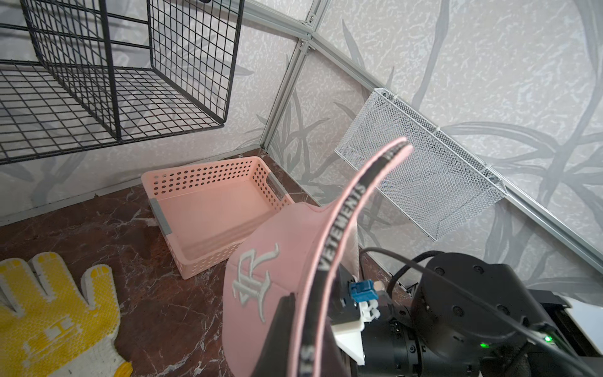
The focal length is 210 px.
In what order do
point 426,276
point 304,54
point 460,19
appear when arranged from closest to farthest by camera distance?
1. point 426,276
2. point 460,19
3. point 304,54

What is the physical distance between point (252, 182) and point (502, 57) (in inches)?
25.85

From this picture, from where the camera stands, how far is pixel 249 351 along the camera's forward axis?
132mm

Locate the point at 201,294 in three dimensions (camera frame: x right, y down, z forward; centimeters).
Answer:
(-18.9, 19.2, 40.5)

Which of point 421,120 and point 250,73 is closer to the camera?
point 421,120

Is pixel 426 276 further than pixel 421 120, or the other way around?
pixel 421 120

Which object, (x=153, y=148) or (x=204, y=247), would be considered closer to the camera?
(x=204, y=247)

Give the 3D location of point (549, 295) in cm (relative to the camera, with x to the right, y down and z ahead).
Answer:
(23.9, 9.7, 20.3)

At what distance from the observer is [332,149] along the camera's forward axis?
0.731 meters

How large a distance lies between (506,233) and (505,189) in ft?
0.450

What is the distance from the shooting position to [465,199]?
21.06 inches

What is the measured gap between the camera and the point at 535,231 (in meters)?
0.510

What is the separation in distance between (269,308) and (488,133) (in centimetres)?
62.7

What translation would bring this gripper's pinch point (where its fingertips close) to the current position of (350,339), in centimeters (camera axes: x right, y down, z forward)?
(4.1, 6.7, 7.9)

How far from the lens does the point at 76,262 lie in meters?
0.353

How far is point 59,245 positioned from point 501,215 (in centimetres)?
93.5

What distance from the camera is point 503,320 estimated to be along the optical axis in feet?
0.444

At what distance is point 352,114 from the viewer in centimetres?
65.7

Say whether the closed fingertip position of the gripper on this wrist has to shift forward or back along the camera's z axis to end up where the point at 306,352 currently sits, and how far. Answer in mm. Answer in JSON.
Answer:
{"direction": "back", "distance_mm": 33}

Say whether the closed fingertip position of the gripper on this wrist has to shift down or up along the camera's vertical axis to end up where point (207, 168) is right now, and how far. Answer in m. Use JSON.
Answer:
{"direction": "up", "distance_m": 0.093}

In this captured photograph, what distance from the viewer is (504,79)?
46.1cm

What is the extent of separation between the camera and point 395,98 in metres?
0.548

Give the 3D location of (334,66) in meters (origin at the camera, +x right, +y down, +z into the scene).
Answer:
(0.102, -0.344, 0.644)

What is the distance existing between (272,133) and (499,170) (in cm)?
68.9

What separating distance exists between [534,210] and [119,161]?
3.075 feet

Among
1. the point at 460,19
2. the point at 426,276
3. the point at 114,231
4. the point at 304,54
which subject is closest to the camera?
the point at 426,276

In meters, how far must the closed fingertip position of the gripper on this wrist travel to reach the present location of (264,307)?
0.042
